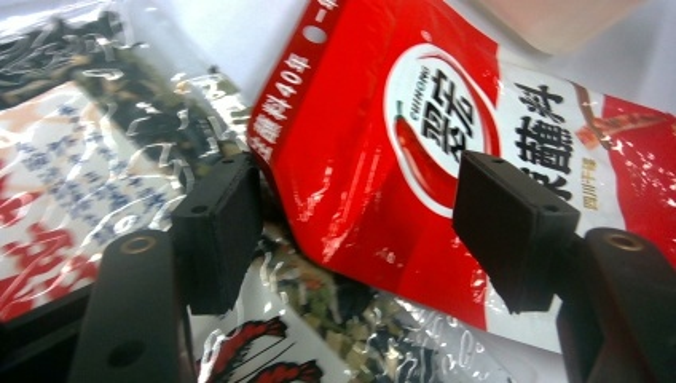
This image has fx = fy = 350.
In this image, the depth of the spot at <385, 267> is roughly 10.9 cm.
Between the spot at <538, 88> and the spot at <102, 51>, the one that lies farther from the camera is the spot at <538, 88>.
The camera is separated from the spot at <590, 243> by 6.5 cm.
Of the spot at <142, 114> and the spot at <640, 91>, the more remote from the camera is the spot at <640, 91>.
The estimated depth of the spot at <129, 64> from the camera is 11.3 cm.
